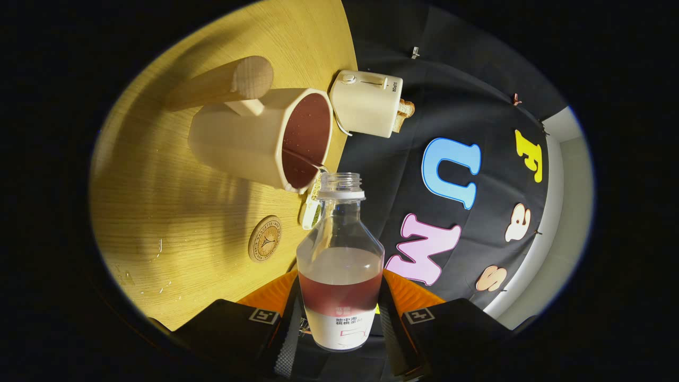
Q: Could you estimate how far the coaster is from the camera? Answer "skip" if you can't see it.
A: 9.7 inches
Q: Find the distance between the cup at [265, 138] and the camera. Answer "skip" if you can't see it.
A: 2.8 inches
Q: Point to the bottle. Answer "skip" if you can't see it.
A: [340, 265]
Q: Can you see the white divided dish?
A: no
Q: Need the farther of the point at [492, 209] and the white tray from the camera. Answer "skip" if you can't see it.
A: skip
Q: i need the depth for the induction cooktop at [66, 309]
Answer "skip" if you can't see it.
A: skip
